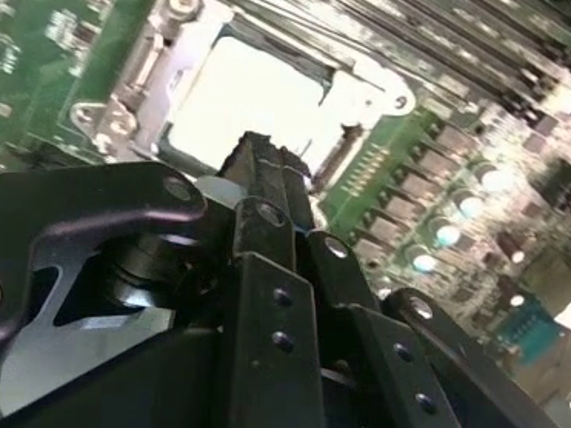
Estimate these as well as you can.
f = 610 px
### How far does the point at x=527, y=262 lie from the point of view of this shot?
0.258m

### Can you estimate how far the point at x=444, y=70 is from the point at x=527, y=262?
0.094m

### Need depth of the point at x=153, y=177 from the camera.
0.108m

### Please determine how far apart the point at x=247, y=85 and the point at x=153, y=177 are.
0.097m

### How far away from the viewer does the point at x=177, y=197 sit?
0.107m

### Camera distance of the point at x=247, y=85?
0.198m

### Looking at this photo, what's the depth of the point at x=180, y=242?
0.107m

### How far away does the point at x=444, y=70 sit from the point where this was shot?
0.211m

